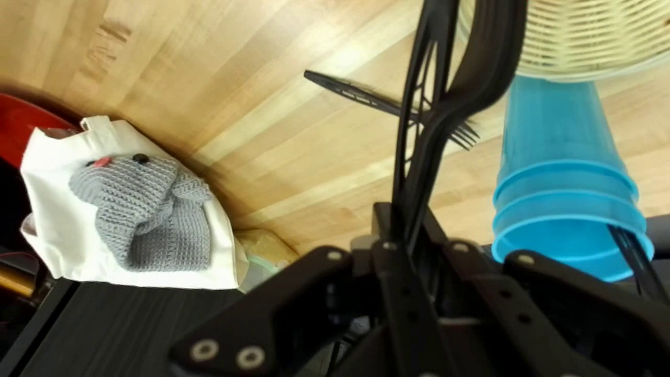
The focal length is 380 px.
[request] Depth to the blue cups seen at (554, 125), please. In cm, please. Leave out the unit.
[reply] 22.9
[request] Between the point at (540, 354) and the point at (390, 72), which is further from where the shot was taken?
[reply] point at (390, 72)
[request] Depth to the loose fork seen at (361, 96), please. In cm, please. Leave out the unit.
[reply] 35.1
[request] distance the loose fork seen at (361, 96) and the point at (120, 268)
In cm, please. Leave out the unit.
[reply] 42.9
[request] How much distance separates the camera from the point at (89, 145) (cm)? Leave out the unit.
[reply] 46.5
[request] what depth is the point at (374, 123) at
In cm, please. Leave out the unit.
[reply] 38.5
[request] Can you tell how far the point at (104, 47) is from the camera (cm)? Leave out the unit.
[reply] 39.3
